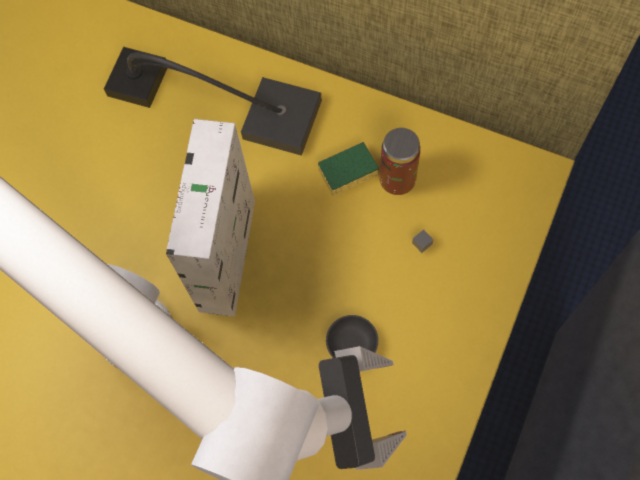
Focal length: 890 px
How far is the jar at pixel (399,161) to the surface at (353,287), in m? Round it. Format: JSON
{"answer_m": 0.2}
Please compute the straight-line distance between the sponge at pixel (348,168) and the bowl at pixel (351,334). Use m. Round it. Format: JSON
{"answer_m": 0.3}
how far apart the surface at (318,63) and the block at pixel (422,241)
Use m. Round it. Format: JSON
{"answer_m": 0.5}
